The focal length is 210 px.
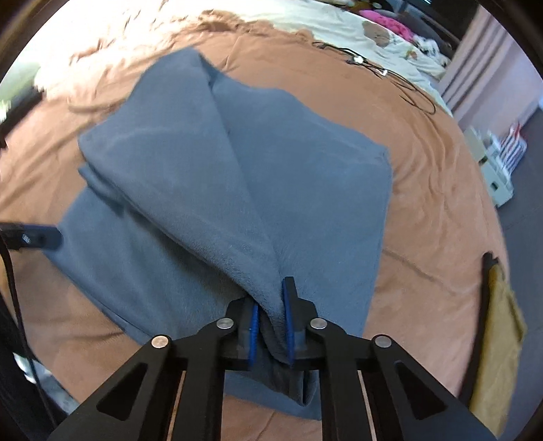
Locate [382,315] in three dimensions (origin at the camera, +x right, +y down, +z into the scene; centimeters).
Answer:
(13.2, 11.1, 22.2)

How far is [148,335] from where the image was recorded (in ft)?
0.441

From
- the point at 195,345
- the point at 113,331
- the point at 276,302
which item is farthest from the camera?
the point at 113,331

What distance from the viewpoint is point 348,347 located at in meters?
0.066

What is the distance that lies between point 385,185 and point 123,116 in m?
0.309

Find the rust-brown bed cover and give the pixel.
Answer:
(429,189)

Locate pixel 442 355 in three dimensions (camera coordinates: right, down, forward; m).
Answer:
(0.243, 0.186, 0.198)

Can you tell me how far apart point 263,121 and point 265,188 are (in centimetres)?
9.0

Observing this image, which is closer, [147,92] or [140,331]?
[140,331]

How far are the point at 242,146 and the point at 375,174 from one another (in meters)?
0.149

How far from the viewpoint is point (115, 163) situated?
0.161 metres

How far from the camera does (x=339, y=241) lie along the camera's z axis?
0.607 ft

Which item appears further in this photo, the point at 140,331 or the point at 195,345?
the point at 140,331

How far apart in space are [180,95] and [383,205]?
0.246 m

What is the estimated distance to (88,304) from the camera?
0.150 meters

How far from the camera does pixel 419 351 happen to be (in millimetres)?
201

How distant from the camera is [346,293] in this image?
0.554ft

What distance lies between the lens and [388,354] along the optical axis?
0.059 m
